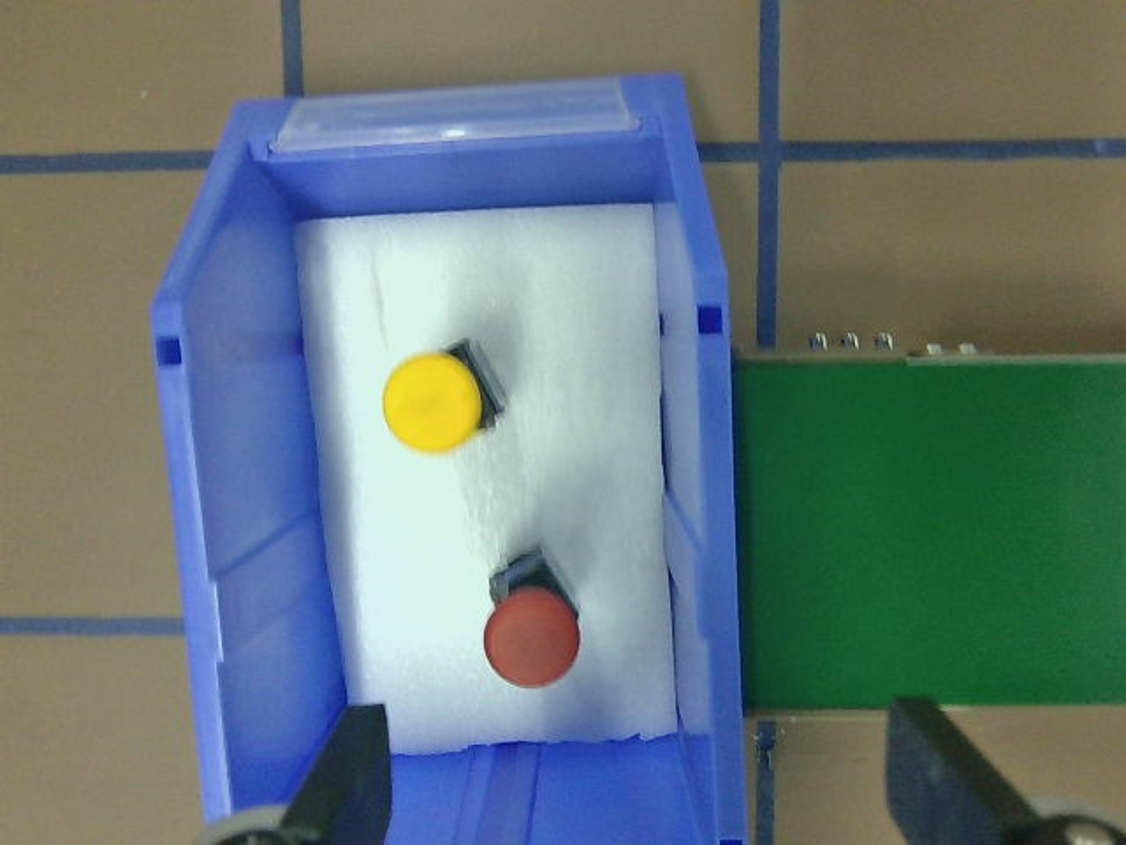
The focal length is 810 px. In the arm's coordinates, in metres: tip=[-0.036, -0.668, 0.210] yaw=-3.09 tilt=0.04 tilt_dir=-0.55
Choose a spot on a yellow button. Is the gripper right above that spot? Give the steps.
Yellow button: at (431, 396)
Where the gripper would land: (610, 518)
Error right in the picture ~ -0.072 m
Error up in the picture ~ 0.055 m
Picture right, in the arm's axes = (cos(yaw), sin(yaw)) = (cos(-3.09), sin(-3.09)) = (-0.999, -0.052)
Picture up, in the arm's axes = (-sin(yaw), cos(yaw)) = (0.052, -0.999)
Move = error right * picture right + error up * picture up = -0.072 * (-0.999, -0.052) + 0.055 * (0.052, -0.999) = (0.075, -0.051) m
Target = tip + move = (-0.036, -0.668) + (0.075, -0.051) = (0.039, -0.719) m
Distance to move = sqrt(0.075**2 + (-0.051)**2) = 0.091 m
Lined up (within 0.02 m)? 0.091 >= 0.02, so no
